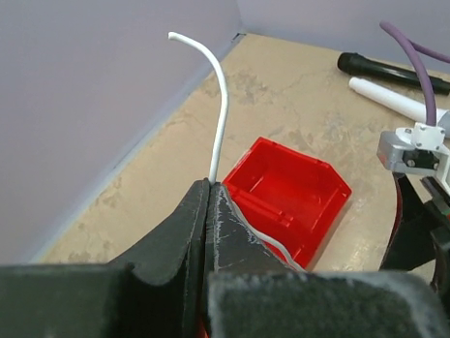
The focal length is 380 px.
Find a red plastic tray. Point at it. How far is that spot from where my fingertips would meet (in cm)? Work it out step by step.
Where the fingertips would meet: pixel (209, 189), depth: about 14.8 cm
Red plastic tray: pixel (289, 194), depth: about 68.8 cm
Forward = object depth - fingertip depth = 68.8 - 14.8 = 54.0 cm
Right of the fingertips: about 11.6 cm
Down from the fingertips: about 9.8 cm
Straight-line distance = sqrt(forward^2 + right^2 + down^2) = sqrt(54.0^2 + 11.6^2 + 9.8^2) = 56.1 cm
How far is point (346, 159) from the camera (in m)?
0.71
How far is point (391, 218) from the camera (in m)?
0.61
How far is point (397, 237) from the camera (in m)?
0.39
